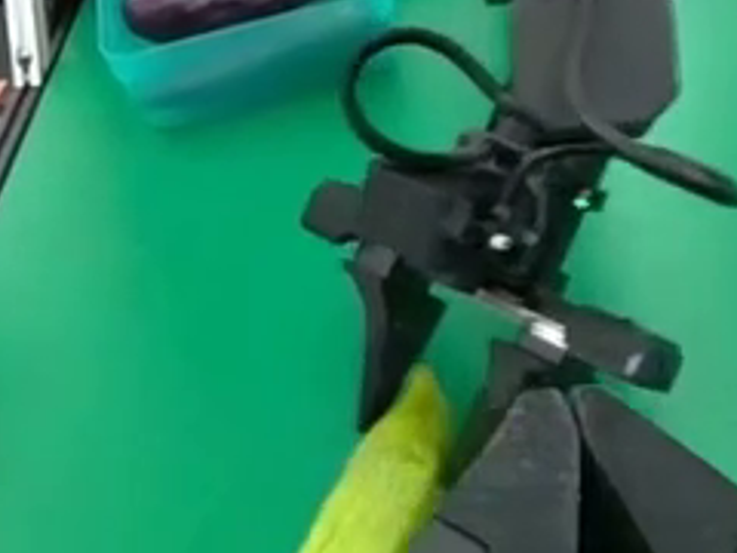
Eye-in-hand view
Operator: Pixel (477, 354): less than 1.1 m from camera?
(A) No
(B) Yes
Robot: B
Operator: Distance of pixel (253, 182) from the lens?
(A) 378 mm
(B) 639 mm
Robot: B
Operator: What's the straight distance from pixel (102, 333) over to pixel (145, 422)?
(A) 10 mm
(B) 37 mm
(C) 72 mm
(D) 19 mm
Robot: C
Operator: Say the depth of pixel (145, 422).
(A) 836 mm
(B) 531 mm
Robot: B
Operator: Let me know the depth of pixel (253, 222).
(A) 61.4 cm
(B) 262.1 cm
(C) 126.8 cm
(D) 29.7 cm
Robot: A
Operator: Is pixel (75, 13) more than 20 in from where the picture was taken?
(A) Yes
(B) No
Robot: A
